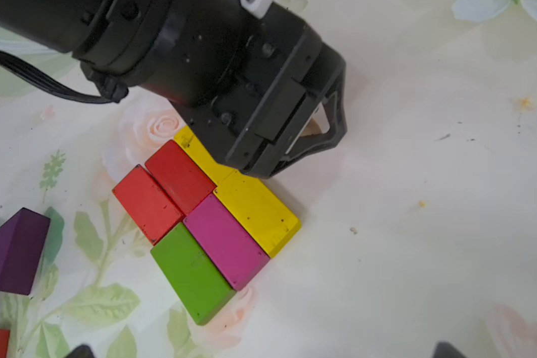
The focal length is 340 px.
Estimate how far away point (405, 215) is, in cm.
22.6
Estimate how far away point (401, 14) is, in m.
0.29
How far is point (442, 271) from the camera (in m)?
0.21
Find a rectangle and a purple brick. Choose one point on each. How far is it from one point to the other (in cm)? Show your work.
Rectangle: at (225, 241), depth ≈ 22.9 cm
Purple brick: at (10, 251), depth ≈ 24.9 cm
Gap in the image plane ≈ 16.1 cm
Depth gap = 24.9 - 22.9 = 2.0 cm
Distance = sqrt(gap in the image plane^2 + depth gap^2) = sqrt(16.1^2 + 2.0^2) = 16.2 cm
